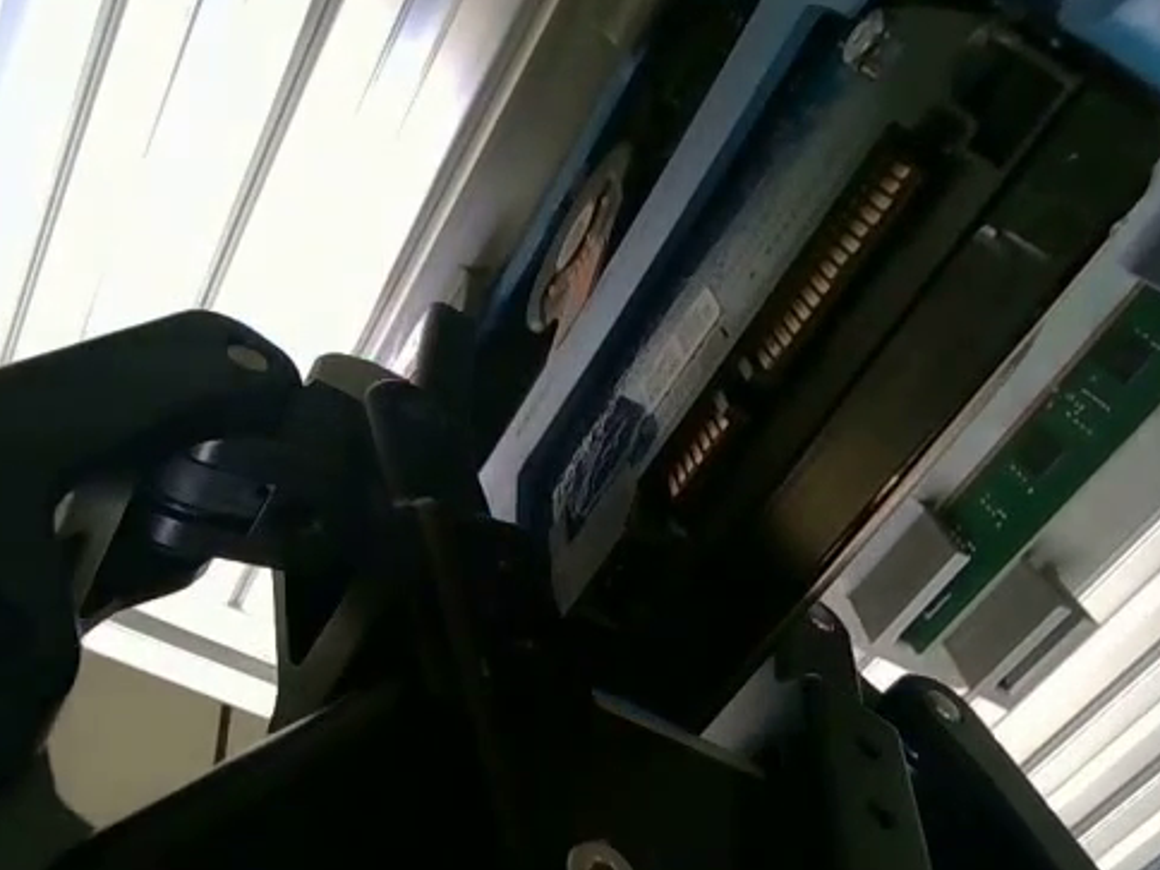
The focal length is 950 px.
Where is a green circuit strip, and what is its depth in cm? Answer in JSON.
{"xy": [1154, 343], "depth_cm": 21.8}
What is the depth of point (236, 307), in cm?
23.4
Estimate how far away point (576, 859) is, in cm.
6.6
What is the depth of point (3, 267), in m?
0.23
